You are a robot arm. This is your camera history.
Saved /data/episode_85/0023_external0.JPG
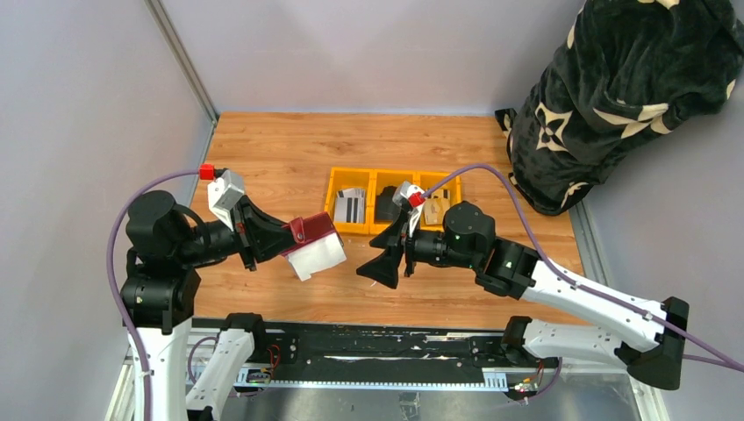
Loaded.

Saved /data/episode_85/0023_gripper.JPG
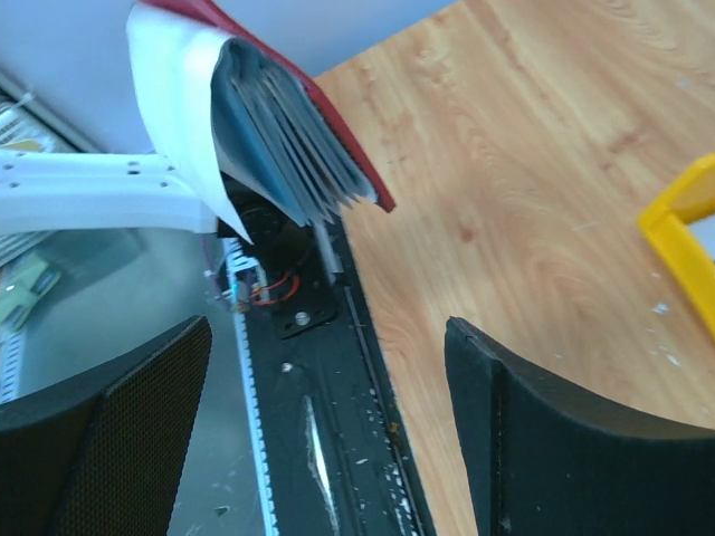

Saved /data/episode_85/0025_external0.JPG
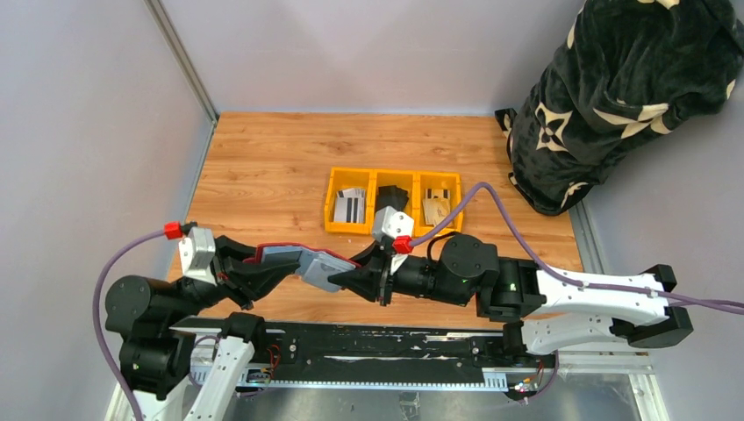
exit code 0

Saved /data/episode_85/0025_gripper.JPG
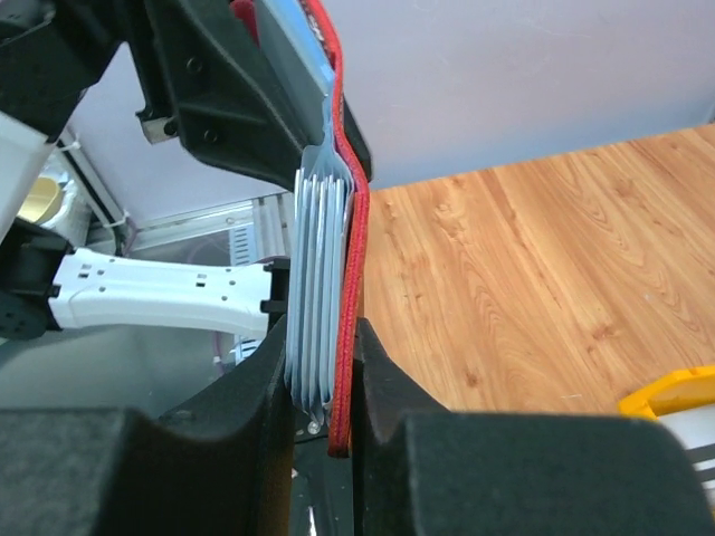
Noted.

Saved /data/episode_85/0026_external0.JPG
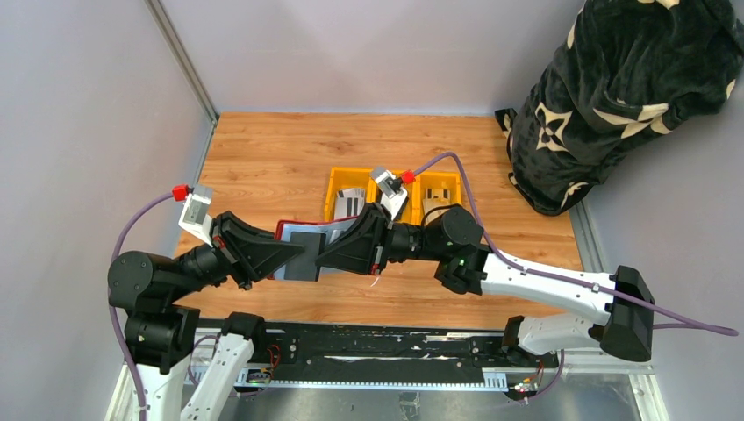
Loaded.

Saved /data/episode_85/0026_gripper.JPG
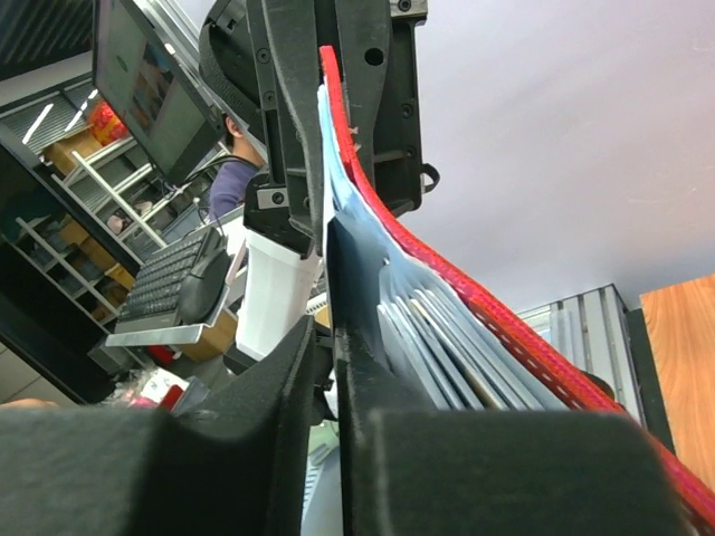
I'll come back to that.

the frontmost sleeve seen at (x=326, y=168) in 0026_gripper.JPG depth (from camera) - 126 millimetres
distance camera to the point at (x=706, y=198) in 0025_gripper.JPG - 682 millimetres
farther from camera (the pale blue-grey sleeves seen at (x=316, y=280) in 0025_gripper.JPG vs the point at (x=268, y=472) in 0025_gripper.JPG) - The pale blue-grey sleeves seen at (x=316, y=280) in 0025_gripper.JPG
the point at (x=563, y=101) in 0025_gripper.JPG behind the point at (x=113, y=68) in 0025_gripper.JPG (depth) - 169 millimetres
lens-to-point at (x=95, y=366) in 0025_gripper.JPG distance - 597 millimetres
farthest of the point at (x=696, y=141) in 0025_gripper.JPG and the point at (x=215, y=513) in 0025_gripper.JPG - The point at (x=696, y=141) in 0025_gripper.JPG
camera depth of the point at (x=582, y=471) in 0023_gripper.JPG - 64 millimetres
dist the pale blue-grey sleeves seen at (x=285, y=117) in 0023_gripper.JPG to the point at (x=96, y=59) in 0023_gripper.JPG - 613 millimetres
